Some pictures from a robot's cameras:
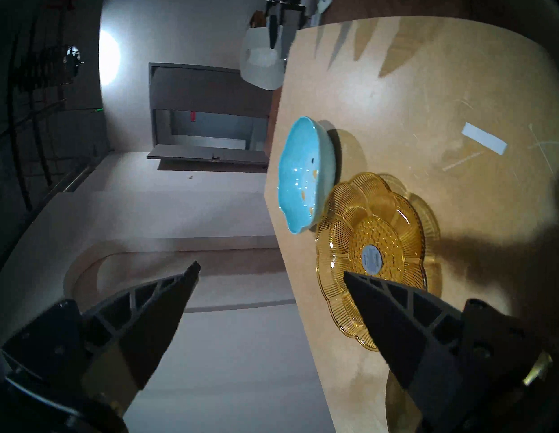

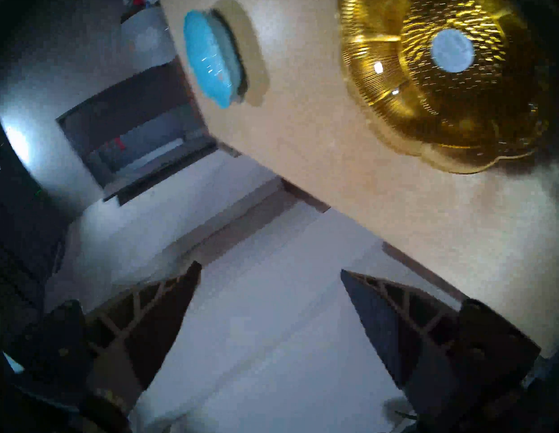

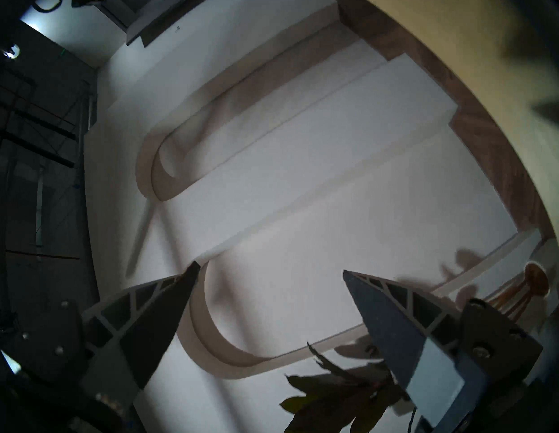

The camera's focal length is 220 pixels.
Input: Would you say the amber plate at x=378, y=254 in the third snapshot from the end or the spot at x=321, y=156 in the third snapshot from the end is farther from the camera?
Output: the spot at x=321, y=156 in the third snapshot from the end
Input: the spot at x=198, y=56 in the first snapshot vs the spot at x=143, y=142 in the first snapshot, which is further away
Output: the spot at x=143, y=142 in the first snapshot
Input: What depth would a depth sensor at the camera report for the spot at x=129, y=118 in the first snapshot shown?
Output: approximately 3.46 meters
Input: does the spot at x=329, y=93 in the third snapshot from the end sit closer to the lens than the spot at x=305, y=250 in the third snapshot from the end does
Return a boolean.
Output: true
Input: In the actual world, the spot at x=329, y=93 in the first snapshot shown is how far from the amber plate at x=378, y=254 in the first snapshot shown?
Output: approximately 0.32 meters
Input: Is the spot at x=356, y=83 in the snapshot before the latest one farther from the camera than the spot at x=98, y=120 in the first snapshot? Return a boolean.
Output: false
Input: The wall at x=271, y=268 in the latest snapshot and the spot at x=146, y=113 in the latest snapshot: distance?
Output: approximately 1.84 meters
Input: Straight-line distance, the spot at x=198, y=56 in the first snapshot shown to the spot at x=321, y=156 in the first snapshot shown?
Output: approximately 3.90 meters
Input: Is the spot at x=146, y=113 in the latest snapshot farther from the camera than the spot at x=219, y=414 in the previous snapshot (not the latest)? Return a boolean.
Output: true
